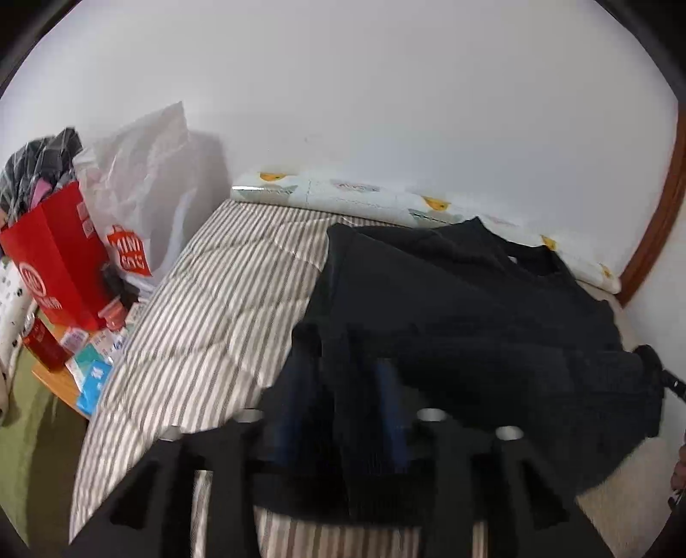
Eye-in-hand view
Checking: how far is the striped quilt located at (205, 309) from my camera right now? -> 22.7 centimetres
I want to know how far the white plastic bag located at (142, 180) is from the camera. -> 26.6 centimetres
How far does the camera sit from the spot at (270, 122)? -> 32.8 centimetres
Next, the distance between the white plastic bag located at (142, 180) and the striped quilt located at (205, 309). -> 23.4 centimetres
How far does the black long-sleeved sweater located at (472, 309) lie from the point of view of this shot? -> 23.9 centimetres
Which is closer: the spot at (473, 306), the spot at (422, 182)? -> The spot at (473, 306)
